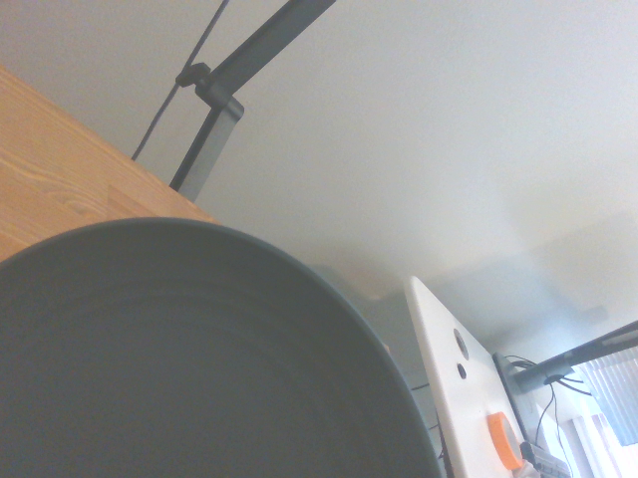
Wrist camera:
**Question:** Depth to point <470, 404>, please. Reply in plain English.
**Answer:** Depth: 1153 mm.

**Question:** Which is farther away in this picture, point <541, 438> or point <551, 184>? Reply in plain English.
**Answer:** That's point <541, 438>.

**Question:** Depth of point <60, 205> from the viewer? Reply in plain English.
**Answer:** Point <60, 205> sits about 406 mm away.

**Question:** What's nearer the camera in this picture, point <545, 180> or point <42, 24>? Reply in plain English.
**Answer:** Pretty sure it's point <42, 24>.

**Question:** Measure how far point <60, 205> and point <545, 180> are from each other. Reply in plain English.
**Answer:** Roughly 927 mm.

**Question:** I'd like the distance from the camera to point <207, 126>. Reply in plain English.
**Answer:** Roughly 642 mm from the viewpoint.

